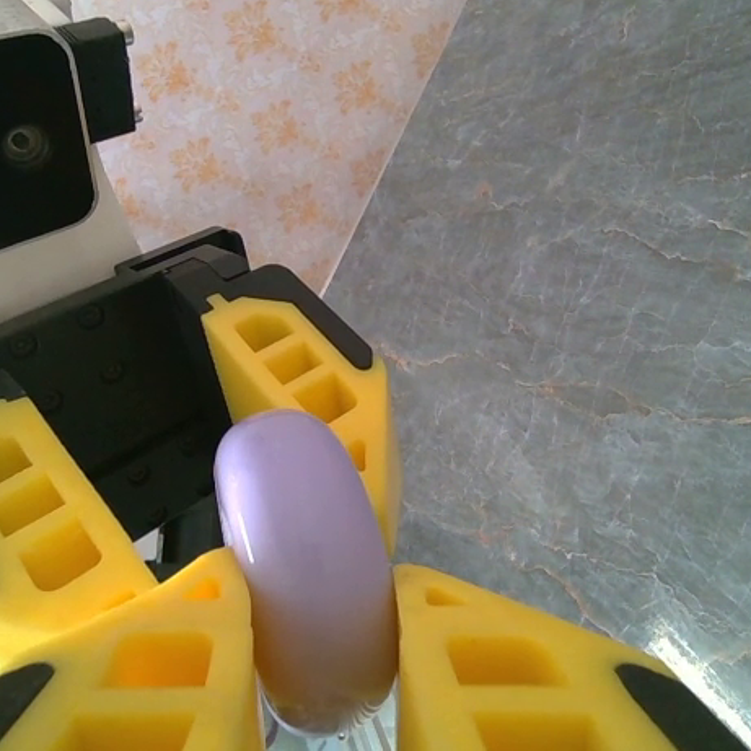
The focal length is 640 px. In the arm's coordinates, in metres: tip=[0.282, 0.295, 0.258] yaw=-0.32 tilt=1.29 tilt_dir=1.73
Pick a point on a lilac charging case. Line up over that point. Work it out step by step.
Lilac charging case: pixel (294, 507)
Where the gripper would land: (334, 594)
Gap right in the image ≈ 0.012 m, after correcting for the viewing angle (in raw pixels, the point is left of the landing spot)
Gap up in the image ≈ 0.007 m
Image right, in the arm's axes = (cos(yaw), sin(yaw)) = (cos(-0.32), sin(-0.32)) = (0.949, -0.315)
Image up, in the arm's axes = (-sin(yaw), cos(yaw)) = (0.315, 0.949)
Move = gap right × image right + gap up × image up = 0.012 × (0.949, -0.315) + 0.007 × (0.315, 0.949) = (0.014, 0.003) m
Goal = tip + move = (0.282, 0.295) + (0.014, 0.003) = (0.296, 0.298) m
Length of the move = √(0.014² + 0.003²) = 0.014 m
Lined up to begin with (within 0.02 m)? 0.014 < 0.02, so yes
